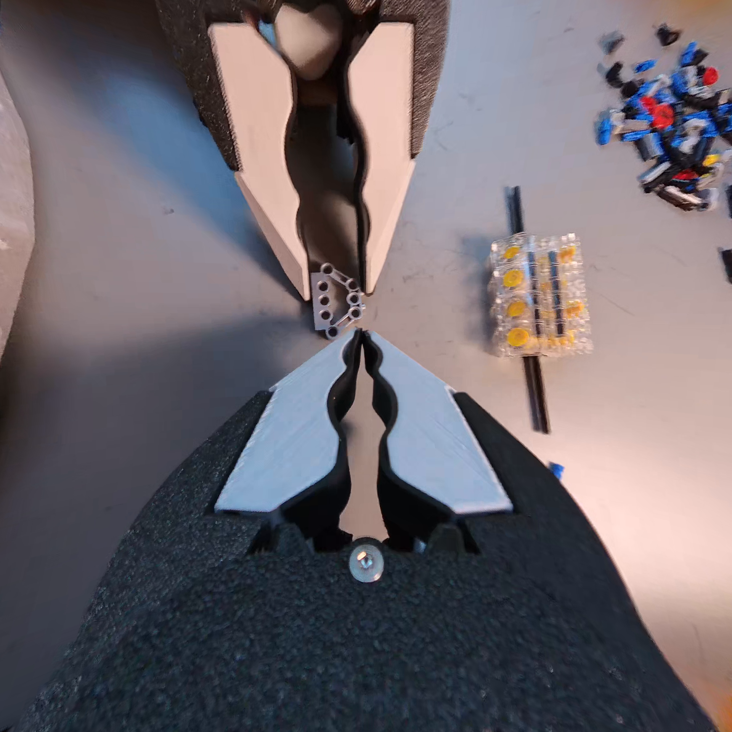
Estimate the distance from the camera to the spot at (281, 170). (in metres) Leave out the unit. 0.13
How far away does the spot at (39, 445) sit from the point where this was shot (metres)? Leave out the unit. 0.15
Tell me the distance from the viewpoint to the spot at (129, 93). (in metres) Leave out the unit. 0.18
